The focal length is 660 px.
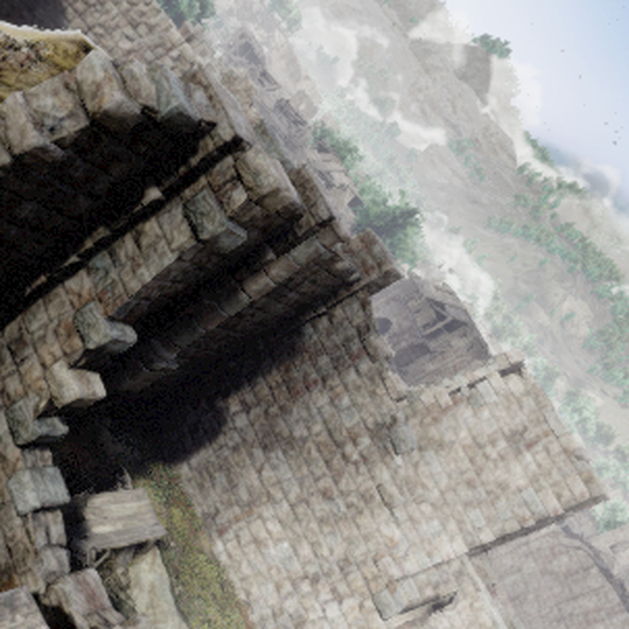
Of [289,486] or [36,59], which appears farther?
[289,486]

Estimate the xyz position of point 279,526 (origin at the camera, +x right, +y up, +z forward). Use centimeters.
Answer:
(-102, -593, 1797)

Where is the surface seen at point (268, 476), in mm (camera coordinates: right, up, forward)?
(-1329, -4600, 18288)

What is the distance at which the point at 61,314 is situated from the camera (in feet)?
33.3

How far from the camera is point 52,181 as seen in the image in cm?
862

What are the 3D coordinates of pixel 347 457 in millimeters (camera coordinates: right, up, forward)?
(809, -3892, 17765)

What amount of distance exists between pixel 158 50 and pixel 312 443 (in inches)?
649

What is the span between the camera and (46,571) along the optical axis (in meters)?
9.49

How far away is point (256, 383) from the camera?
18.9 metres

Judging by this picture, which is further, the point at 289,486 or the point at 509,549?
the point at 509,549

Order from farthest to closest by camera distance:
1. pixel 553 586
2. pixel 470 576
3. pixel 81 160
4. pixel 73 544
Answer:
1. pixel 553 586
2. pixel 470 576
3. pixel 73 544
4. pixel 81 160

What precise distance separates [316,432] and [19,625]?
1443 cm

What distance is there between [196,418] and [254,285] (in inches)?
266

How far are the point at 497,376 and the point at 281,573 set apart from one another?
9301 mm

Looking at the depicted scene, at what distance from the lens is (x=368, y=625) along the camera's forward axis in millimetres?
16953

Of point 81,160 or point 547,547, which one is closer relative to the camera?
point 81,160

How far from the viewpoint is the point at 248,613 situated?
1794 centimetres

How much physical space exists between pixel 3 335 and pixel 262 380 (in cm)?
929

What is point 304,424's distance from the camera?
18.3 meters

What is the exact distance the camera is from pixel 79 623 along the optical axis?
9133mm

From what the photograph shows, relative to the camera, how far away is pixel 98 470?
52.1 feet

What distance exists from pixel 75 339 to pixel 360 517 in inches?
402

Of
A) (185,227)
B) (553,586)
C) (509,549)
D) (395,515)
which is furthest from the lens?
(509,549)
